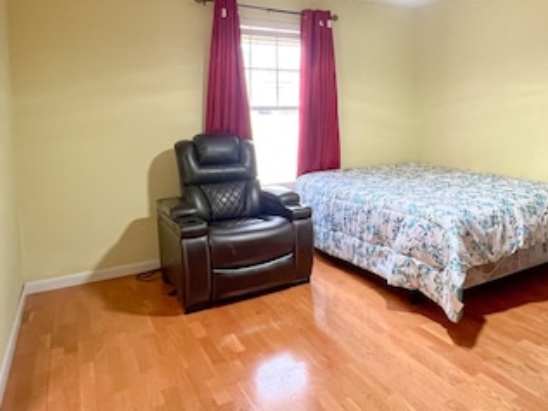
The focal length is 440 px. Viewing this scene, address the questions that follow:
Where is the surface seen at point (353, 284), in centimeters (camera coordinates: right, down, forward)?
(62, 56, 334)

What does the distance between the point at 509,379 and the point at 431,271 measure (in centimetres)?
68

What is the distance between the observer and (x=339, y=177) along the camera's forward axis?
13.0 feet

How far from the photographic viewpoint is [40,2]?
3.34 meters

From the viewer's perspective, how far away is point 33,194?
360 cm

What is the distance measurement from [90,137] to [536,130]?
11.7ft

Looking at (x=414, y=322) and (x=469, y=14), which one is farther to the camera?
(x=469, y=14)

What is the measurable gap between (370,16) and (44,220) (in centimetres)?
340

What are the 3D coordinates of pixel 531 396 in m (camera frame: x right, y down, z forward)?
(1.15, 0.84, 1.94)

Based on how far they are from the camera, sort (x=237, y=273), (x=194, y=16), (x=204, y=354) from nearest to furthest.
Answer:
(x=204, y=354)
(x=237, y=273)
(x=194, y=16)

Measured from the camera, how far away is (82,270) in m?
3.80

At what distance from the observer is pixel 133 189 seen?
385cm

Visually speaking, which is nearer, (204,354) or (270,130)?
(204,354)

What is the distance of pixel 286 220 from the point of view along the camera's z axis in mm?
3279

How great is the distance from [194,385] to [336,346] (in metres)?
0.72

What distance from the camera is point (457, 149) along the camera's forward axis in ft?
14.0

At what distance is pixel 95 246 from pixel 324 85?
2.30m

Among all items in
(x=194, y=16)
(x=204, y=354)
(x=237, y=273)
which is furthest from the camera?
(x=194, y=16)

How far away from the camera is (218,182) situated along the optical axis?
3.65 m

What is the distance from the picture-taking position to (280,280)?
3.24 meters

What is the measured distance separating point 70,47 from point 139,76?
492 millimetres

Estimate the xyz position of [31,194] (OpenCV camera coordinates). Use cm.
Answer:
(-166, -13, 360)
